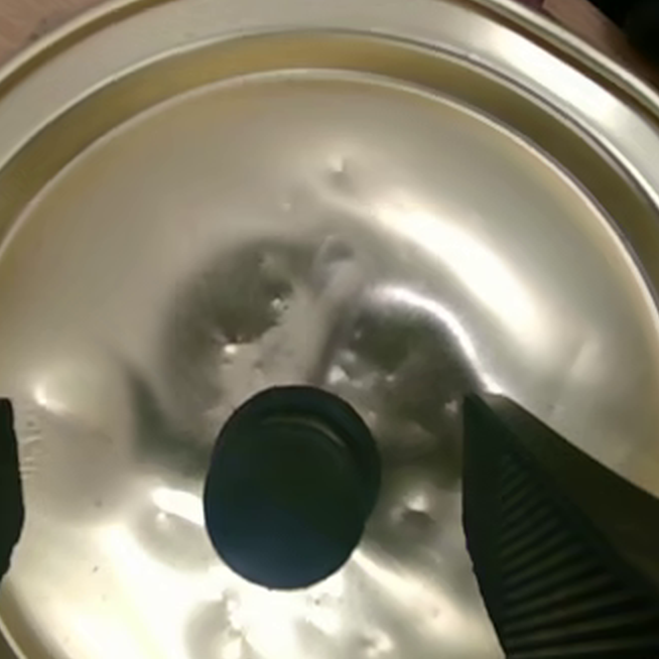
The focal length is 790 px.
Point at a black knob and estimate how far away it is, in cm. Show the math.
Position in the image: (291, 488)
Edges: (211, 452), (367, 519)
Size in the image = √((367 - 211)² + (519 - 452)²) = 170 px
Physical size ≈ 2.4 cm
Depth = focal length · physical size / size in the image = 790 · 2.4 / 170 = 11.2 cm
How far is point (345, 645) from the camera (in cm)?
13.5
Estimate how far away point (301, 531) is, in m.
0.108
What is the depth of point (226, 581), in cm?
13.4
